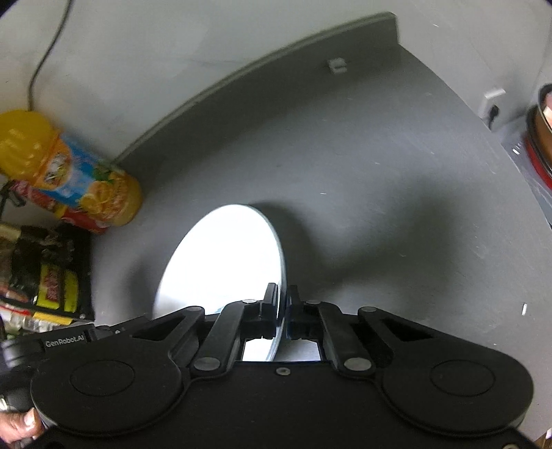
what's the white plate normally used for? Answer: It's normally used for serving or holding food.
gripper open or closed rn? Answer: It looks nearly closed, with the two fingertips close together.
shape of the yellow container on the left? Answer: roughly cylindrical
The point at <210, 257> is how far from the camera (inches)? Roughly is fine. Answer: 8 in
The point at <347, 171> vs the point at <396, 246>: is the first one farther from the camera? Answer: yep
Looking at this photo, is the flat white round plate at <224, 259> or the point at <171, 65> farther from where the picture was taken? Answer: the point at <171, 65>
Estimate the true distance between the flat white round plate at <224, 259> and the point at <396, 246>. Answer in inches. Roughly is fine. Answer: 5 in
